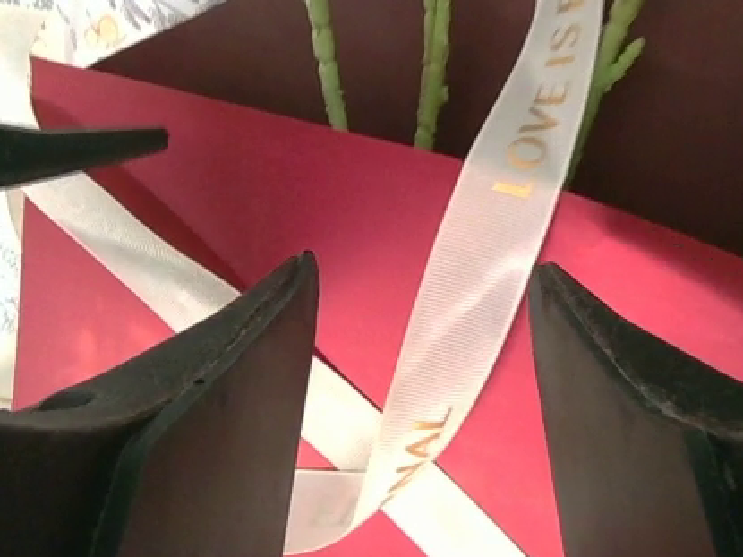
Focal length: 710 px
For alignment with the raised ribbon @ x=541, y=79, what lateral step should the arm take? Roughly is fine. 0.03 metres to the right.
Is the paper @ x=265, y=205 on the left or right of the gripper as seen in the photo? Left.
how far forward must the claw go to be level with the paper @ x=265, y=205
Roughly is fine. 0.04 metres.
